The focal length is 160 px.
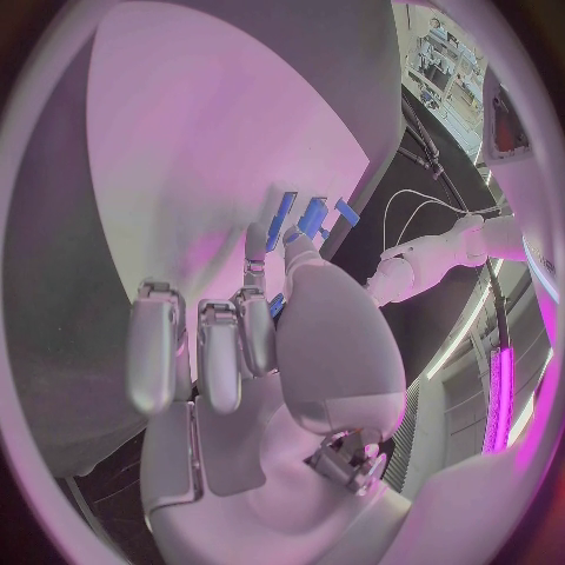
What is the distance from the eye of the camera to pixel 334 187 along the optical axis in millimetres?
209

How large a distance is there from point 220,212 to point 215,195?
0.038 feet

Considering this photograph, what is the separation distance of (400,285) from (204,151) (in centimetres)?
42.3

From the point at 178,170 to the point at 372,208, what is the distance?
2.480ft

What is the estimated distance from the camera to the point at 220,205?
3.63 inches

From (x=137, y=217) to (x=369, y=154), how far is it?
34.6cm

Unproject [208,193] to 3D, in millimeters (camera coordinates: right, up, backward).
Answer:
(-39, 40, -81)

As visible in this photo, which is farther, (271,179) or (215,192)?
(271,179)

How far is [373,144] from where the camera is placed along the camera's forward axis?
0.222 metres

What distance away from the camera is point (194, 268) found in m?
0.109

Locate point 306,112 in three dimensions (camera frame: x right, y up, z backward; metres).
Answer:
(0.022, 0.098, -0.089)

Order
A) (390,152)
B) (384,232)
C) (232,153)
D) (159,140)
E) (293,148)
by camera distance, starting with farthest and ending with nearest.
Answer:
(384,232)
(390,152)
(293,148)
(232,153)
(159,140)

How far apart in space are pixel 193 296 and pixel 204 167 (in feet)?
0.291

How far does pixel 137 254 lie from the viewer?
65 mm

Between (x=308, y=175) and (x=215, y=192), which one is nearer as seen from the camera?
(x=215, y=192)

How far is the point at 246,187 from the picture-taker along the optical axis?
99mm

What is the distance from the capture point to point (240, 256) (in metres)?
0.147

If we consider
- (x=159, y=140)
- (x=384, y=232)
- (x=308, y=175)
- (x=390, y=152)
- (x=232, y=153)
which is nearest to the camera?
(x=159, y=140)

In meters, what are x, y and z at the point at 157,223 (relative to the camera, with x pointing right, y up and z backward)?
(-0.061, 0.024, -0.066)

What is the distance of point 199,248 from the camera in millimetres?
101

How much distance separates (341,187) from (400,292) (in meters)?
0.259

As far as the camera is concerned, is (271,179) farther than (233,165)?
Yes

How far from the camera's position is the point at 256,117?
6.9cm
